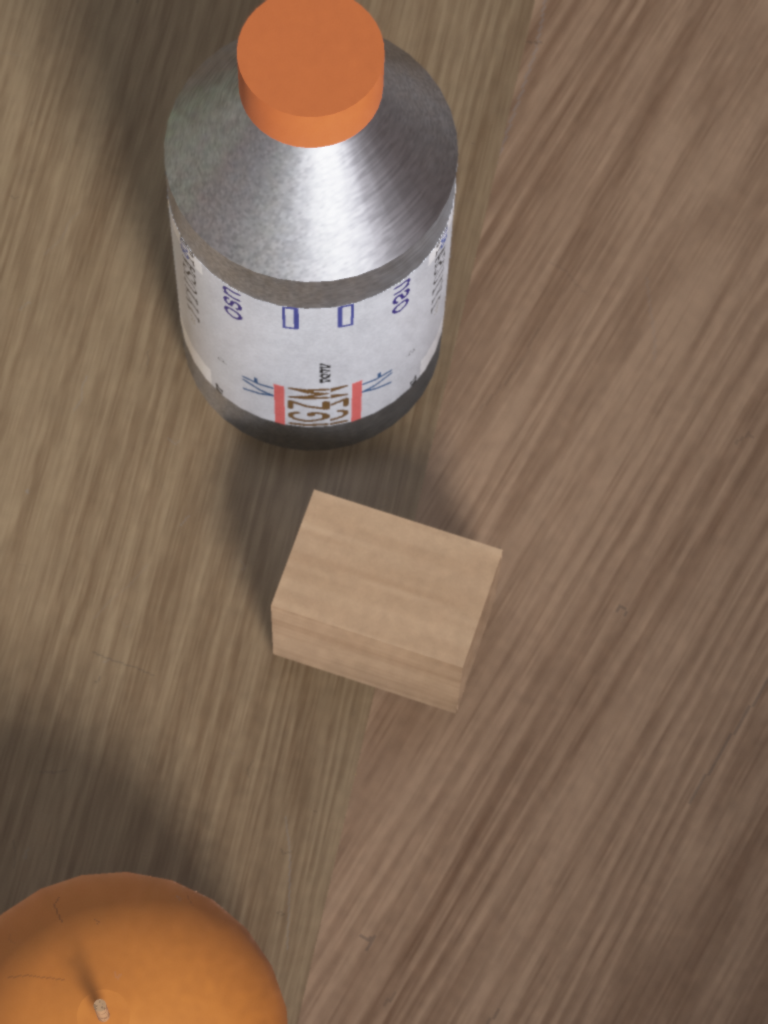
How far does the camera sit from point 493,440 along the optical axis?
70.8cm

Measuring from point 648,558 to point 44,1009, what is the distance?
193mm

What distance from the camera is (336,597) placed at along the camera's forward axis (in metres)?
0.656

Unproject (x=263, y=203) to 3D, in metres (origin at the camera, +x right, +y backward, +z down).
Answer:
(-0.025, -0.610, -0.065)

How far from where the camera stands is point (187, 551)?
0.696 m

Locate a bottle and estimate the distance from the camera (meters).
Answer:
(311, 225), 0.611 meters

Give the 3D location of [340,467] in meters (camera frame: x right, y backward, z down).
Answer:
(-0.011, -0.705, -0.011)

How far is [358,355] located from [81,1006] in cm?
16.2

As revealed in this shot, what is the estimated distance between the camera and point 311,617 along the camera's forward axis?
65.4 centimetres

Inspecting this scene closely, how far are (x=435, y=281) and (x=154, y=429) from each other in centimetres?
9.0

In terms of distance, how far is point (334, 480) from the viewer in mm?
703

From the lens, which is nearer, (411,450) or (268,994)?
(268,994)

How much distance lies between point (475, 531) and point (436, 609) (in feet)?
0.159

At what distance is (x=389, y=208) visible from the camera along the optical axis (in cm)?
61.5

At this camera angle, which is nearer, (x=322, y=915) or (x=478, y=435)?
(x=322, y=915)

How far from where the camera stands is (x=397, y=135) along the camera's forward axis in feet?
2.007

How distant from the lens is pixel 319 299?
2.058ft

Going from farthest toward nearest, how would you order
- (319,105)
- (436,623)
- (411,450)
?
(411,450) → (436,623) → (319,105)
